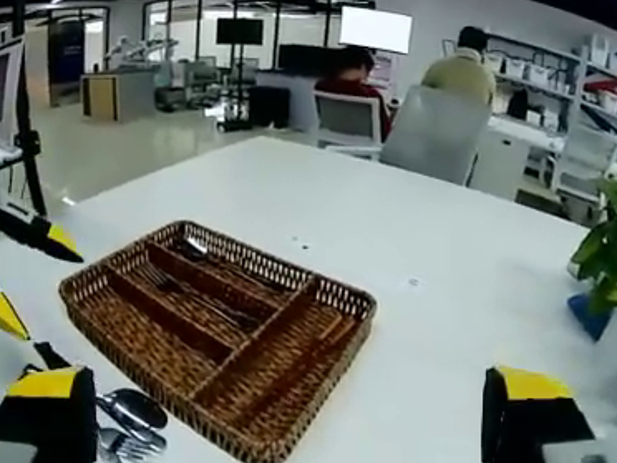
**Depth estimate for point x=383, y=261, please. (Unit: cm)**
Roughly 67.4 cm.

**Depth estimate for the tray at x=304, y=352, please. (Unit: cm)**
Roughly 41.3 cm.

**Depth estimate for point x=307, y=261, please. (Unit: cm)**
Roughly 62.4 cm.

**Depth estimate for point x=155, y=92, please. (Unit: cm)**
Roughly 468.5 cm.

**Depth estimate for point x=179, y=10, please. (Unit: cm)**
Roughly 505.5 cm.

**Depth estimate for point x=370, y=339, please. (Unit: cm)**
Roughly 47.0 cm.

